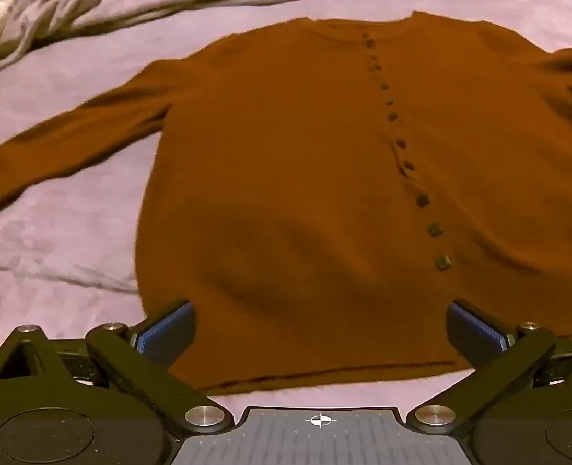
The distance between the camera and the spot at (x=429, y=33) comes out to 18.8 inches.
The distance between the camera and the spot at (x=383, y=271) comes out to 10.6 inches.
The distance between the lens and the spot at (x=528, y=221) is 11.0 inches.
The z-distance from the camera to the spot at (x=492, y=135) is 13.3 inches.
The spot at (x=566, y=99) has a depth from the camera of 13.6 inches.
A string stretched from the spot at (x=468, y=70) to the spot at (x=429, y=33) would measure 4.2 inches.
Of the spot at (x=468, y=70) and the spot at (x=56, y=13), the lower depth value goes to the spot at (x=468, y=70).
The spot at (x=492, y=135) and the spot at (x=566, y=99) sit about 5.1 inches from each other.
